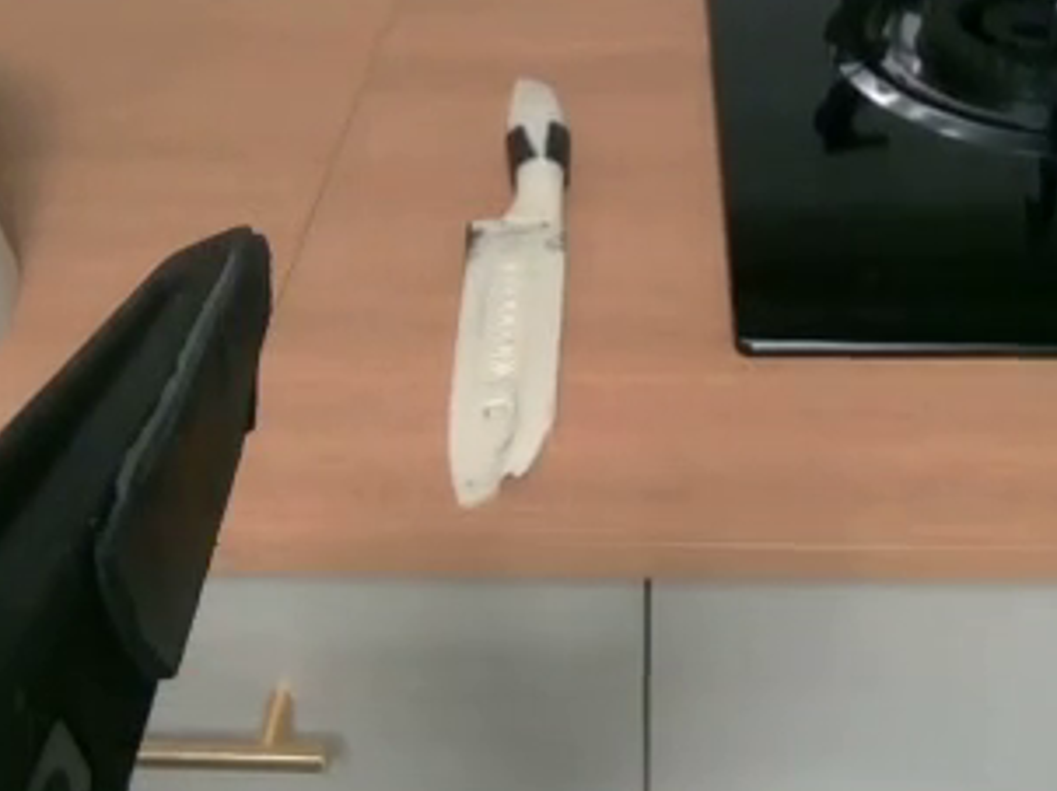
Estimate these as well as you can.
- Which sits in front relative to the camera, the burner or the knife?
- the knife
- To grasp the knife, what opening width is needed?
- about 3.9 centimeters
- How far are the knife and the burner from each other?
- about 32.8 centimeters
